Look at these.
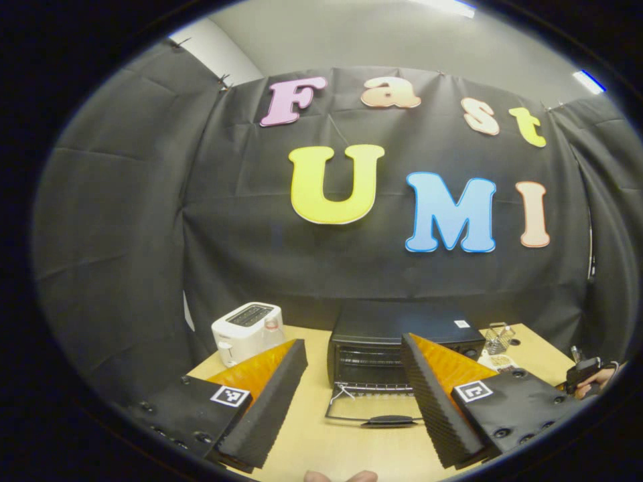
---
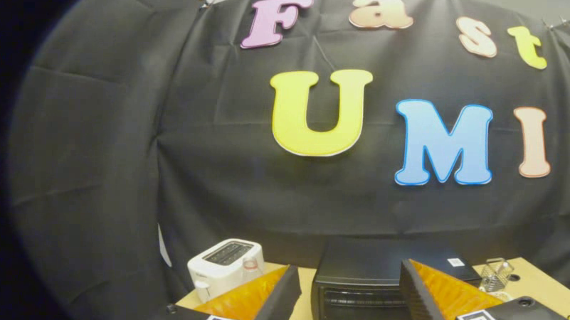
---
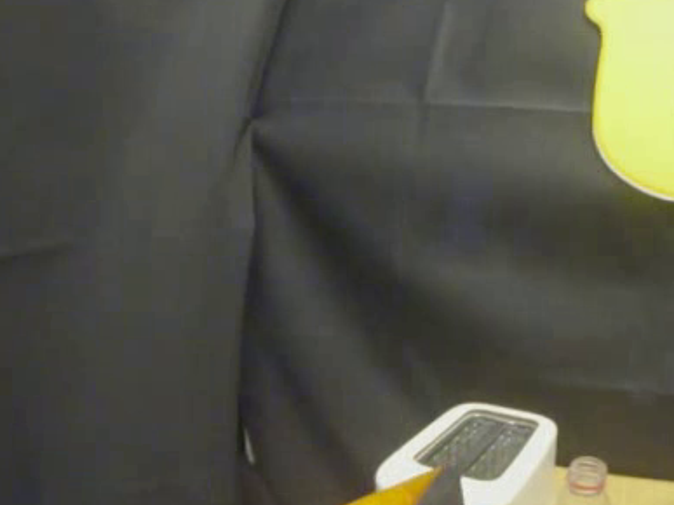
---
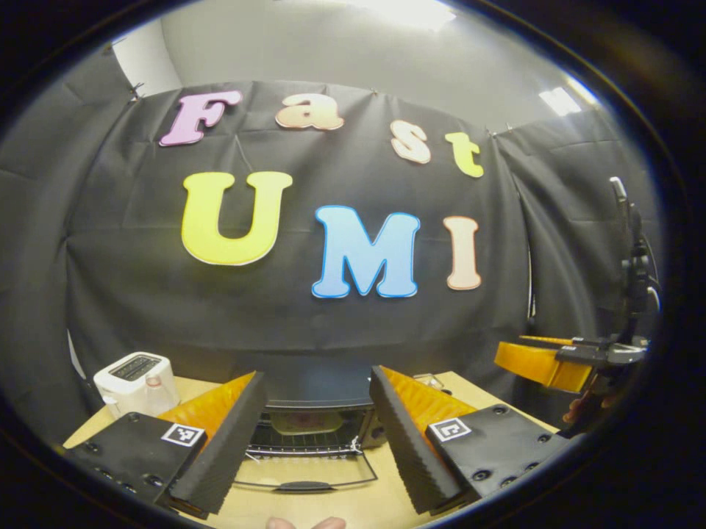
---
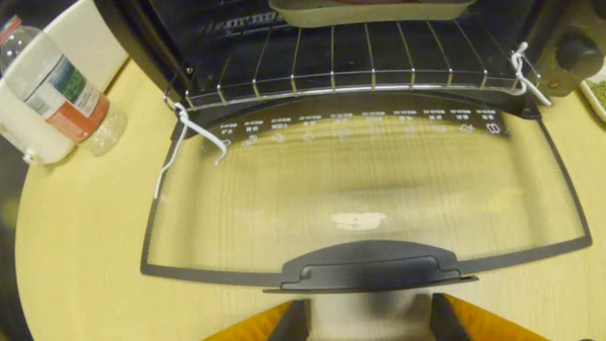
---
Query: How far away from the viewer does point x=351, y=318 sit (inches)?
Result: 6.0in
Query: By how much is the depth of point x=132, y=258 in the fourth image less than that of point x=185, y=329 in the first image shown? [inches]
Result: 10.9in
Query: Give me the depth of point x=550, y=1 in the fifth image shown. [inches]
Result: 3.6in
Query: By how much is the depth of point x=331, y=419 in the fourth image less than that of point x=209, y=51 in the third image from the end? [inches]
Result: 13.9in
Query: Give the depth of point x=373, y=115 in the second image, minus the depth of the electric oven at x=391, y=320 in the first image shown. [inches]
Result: 8.7in
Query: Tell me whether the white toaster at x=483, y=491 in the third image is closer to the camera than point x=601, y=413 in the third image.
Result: yes
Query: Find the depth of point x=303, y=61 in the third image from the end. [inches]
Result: 35.0in
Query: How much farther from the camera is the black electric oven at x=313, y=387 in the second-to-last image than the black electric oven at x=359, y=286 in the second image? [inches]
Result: 2.3in
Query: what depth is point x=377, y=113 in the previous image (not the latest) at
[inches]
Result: 31.8in
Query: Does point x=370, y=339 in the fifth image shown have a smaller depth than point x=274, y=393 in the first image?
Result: no
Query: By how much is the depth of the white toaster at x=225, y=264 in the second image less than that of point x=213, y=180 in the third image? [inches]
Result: 12.7in
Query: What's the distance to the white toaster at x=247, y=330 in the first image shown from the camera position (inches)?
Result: 19.3in
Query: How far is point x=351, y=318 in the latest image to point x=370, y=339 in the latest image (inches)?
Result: 0.8in
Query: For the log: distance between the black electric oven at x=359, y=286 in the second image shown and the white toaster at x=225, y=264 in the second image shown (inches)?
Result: 13.3in
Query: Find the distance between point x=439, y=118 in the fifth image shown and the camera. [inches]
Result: 7.9in
